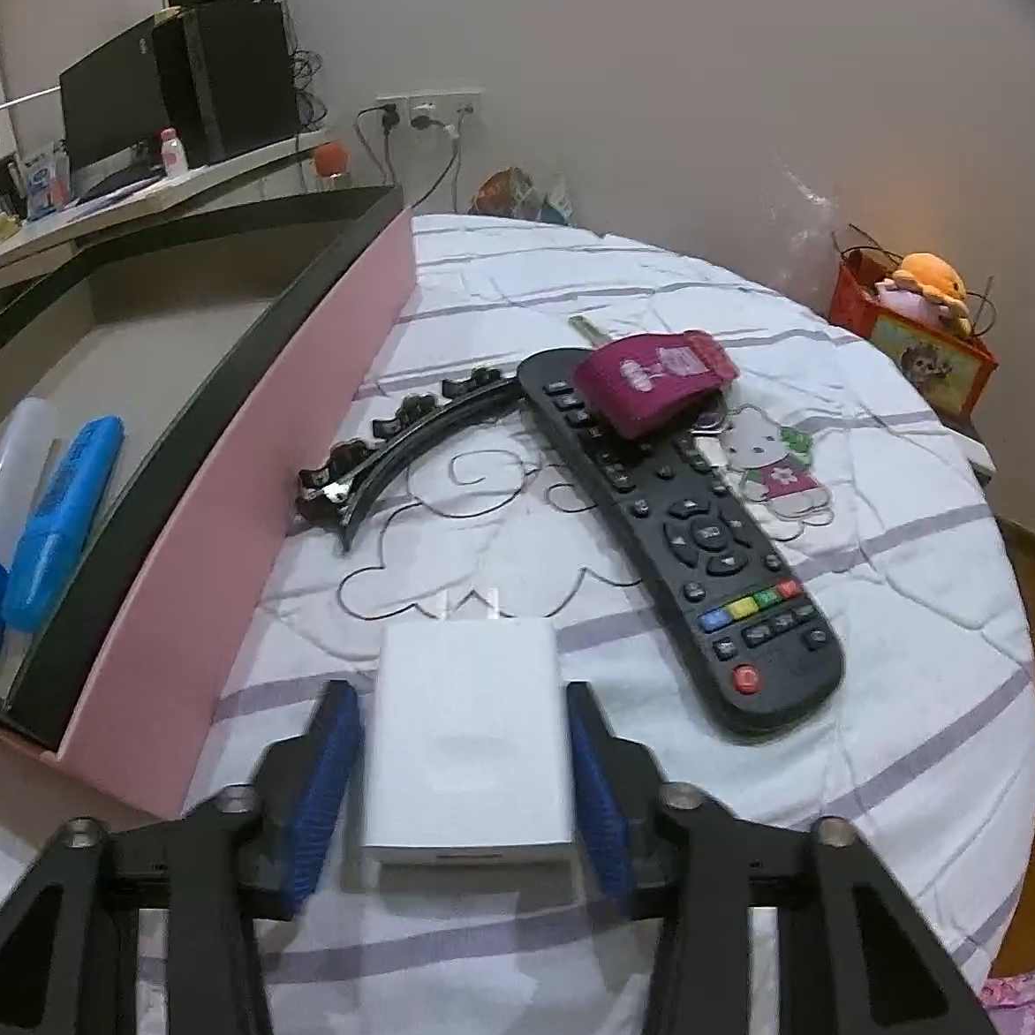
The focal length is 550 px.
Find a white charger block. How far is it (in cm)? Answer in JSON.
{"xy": [466, 734], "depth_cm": 10.0}
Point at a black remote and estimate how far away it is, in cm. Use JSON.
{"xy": [756, 646], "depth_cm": 11.7}
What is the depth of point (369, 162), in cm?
99.6
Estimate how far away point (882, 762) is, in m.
0.099
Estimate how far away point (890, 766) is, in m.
0.098
